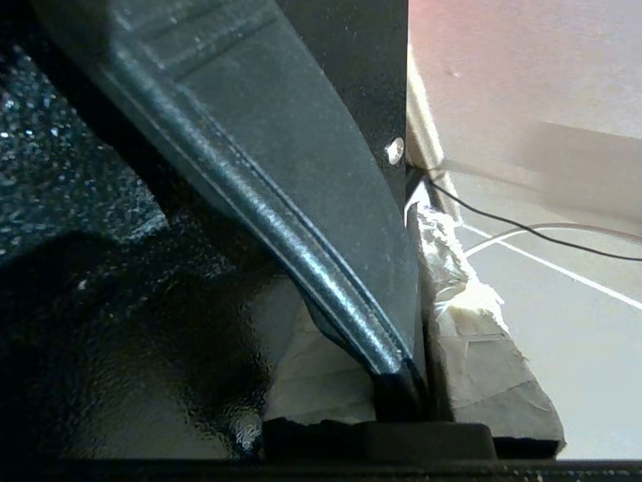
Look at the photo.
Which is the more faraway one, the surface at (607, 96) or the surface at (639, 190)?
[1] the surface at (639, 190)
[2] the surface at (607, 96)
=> [1]
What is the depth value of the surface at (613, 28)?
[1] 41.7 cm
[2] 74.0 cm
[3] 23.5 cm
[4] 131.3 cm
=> [3]
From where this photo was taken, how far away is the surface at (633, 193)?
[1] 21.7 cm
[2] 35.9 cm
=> [2]
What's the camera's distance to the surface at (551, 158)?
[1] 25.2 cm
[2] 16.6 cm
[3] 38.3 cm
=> [3]
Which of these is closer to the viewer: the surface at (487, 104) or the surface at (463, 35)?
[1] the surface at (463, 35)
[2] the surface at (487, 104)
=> [1]
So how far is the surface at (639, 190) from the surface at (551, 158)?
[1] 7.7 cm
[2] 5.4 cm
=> [1]
